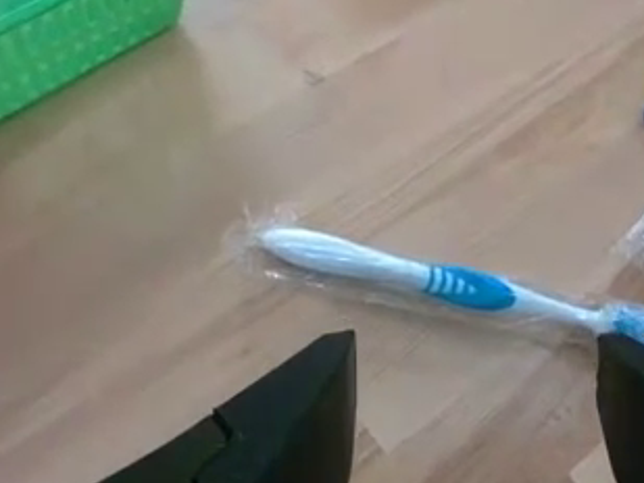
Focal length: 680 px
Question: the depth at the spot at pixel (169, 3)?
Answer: approx. 0.269 metres

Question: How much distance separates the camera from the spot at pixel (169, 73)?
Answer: approx. 0.278 metres

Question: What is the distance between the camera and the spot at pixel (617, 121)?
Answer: approx. 0.282 metres

